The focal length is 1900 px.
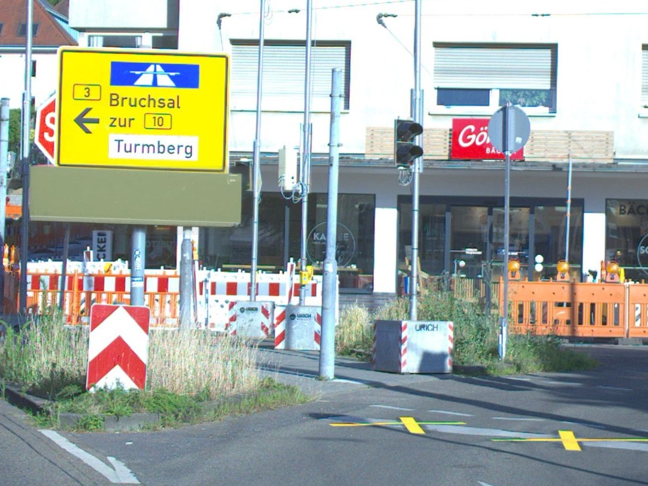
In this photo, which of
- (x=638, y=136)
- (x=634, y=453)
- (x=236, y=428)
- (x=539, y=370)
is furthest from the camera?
(x=638, y=136)

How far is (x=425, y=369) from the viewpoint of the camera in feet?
73.4

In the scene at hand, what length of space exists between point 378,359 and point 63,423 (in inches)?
373

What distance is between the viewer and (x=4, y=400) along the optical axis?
18.9 meters

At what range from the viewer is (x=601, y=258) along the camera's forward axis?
125 ft

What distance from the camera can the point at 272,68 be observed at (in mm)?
39393

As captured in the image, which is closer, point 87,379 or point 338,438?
point 338,438

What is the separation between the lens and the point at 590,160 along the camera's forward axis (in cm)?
3652

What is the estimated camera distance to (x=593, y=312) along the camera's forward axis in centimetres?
3207

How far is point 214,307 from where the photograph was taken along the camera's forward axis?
107 ft

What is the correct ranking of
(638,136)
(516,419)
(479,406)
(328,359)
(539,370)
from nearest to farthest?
(516,419), (479,406), (539,370), (328,359), (638,136)

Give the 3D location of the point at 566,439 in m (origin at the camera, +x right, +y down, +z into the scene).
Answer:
(2.04, 1.64, 15.95)

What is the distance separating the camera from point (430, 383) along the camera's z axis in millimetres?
21512

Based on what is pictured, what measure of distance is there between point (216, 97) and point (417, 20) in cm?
2046

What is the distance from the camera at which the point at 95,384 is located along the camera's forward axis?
18112 mm

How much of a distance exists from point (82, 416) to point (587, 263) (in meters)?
23.6

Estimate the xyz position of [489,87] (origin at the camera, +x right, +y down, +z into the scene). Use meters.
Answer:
(3.37, -3.15, 38.75)

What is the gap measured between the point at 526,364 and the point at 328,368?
2448 mm

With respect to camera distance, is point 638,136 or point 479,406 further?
point 638,136

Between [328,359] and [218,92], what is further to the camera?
[328,359]

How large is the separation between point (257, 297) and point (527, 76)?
25.3ft

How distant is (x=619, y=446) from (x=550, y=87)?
77.6 feet

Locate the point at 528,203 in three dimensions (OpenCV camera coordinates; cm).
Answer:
(415, -79, 3854)
